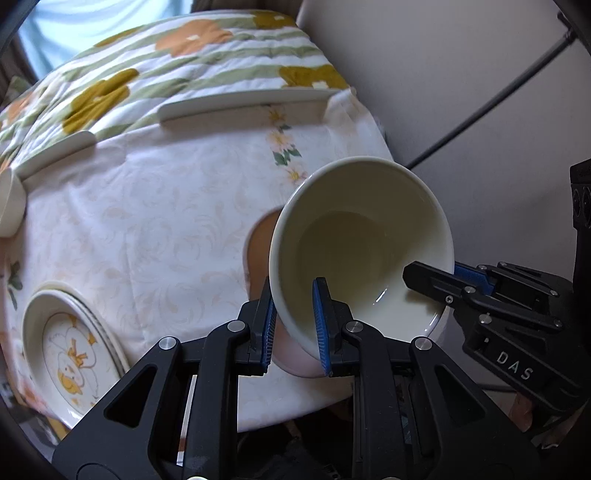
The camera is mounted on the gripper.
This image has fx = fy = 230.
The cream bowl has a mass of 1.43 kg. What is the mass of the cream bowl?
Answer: 1.43 kg
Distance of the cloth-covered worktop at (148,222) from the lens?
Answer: 0.189 metres
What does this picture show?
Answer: It shows a black gripper holding a cream bowl over a table with a floral cloth, with another gripper's fingers in the foreground and flowery bedding behind.
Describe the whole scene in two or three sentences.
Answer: Black gripper fingers with blue pads are in front of a table covered by a white floral cloth, and a second black gripper marked DAS holds a large cream bowl by its rim. A pinkish-brown round item is partly hidden behind the bowl, and stacked plates with a cartoon design sit on the left. Behind the table is striped bedding with orange and yellow flowers, next to a plain grey wall.
